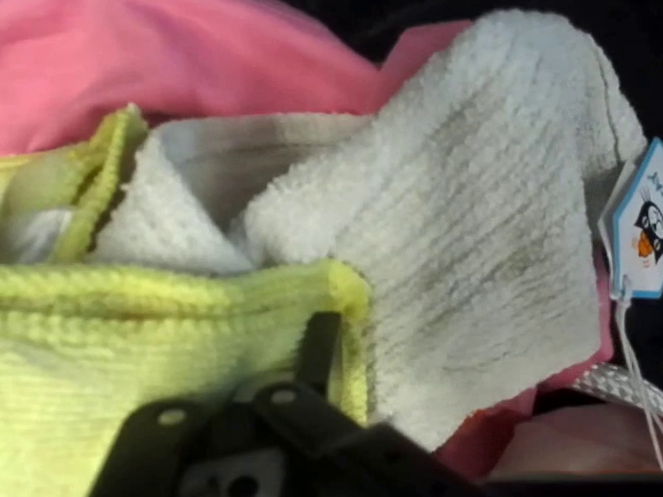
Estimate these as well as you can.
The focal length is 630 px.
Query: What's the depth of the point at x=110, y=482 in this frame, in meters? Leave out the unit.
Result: 0.095
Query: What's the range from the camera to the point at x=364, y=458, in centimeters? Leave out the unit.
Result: 9.0
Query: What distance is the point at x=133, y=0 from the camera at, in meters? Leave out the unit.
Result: 0.176
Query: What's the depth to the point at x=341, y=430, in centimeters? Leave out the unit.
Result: 9.9
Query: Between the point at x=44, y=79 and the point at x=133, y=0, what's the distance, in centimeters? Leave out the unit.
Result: 3.6
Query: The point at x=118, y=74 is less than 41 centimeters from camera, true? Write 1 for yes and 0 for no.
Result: 1
